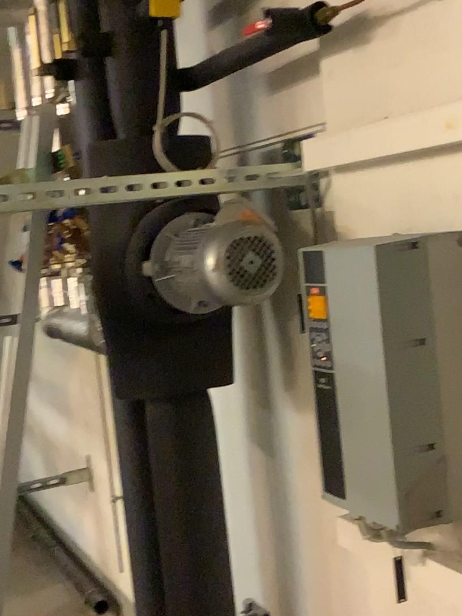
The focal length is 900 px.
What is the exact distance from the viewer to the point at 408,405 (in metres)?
1.27

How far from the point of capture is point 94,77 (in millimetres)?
2123

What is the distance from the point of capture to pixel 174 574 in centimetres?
204

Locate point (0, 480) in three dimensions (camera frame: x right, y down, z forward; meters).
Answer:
(-0.87, 0.65, 3.46)

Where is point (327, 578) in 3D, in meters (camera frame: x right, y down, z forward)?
(0.22, 0.62, 2.07)

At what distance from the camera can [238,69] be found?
72.0 inches

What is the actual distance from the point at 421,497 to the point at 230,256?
0.54 metres

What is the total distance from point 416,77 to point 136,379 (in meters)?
0.86

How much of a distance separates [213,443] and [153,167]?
747mm

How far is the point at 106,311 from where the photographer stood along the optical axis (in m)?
1.87

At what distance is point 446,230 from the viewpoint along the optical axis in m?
1.39

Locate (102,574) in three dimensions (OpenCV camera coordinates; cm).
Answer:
(-55, 115, 391)

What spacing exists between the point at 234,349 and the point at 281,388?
201 millimetres

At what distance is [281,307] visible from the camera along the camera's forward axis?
2.06m

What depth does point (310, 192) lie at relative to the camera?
6.20 ft

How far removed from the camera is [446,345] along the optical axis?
1.27 meters
